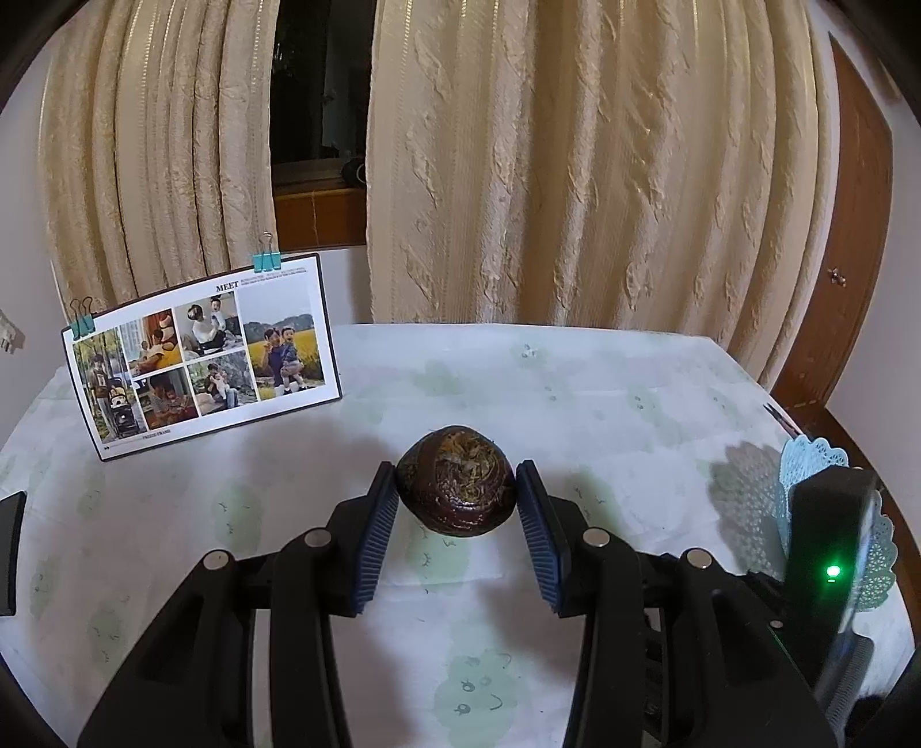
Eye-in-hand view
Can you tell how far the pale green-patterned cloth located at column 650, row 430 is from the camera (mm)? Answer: About 317 mm.
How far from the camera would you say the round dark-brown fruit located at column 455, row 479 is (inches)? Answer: Approximately 4.2 in.
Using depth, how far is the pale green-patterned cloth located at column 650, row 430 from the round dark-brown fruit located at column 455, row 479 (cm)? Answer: Approximately 28.8 cm.
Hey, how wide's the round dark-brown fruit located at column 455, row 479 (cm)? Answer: About 3.5 cm across.
